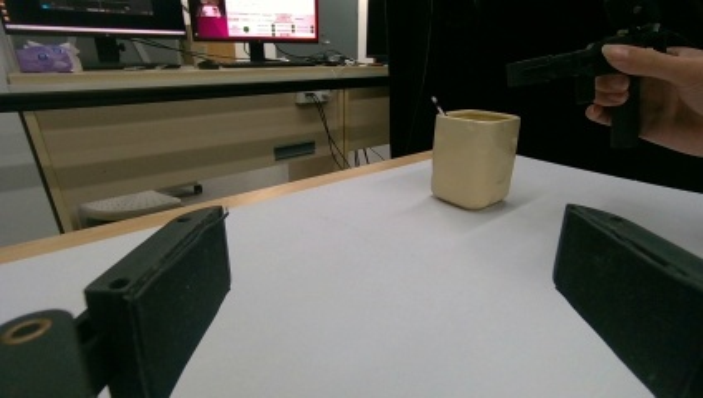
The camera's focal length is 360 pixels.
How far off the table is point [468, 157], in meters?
0.067 m.
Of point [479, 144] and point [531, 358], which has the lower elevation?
Point [531, 358].
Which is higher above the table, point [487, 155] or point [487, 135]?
Point [487, 135].
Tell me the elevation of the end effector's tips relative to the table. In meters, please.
0.131 m.
